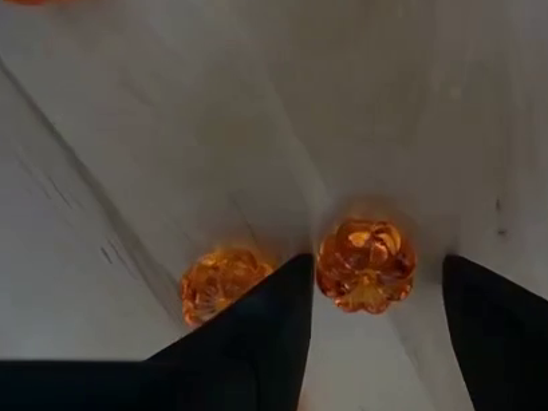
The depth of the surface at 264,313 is 2.9in.
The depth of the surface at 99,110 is 3.5in.
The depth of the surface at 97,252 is 4.1in.
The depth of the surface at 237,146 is 3.5in.
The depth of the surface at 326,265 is 3.9in.
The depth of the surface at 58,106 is 3.5in.
